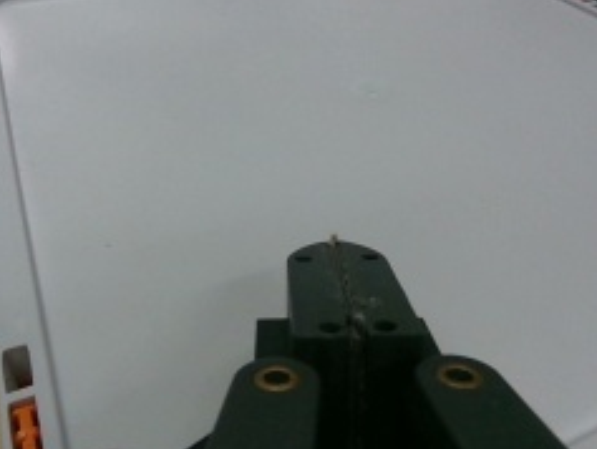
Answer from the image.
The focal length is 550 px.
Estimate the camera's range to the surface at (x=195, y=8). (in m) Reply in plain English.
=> Along the camera's viewing axis, the surface at (x=195, y=8) is 0.228 m out.
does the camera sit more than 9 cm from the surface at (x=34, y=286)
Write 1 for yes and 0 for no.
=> 1
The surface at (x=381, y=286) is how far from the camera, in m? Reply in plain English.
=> Along the camera's viewing axis, the surface at (x=381, y=286) is 0.087 m out.
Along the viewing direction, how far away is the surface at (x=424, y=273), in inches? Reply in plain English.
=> The range from the camera to the surface at (x=424, y=273) is 4.5 in.
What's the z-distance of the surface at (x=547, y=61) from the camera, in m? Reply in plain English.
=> The distance from the camera to the surface at (x=547, y=61) is 0.200 m.
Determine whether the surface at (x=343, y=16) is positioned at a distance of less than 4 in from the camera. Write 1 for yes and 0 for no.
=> 0
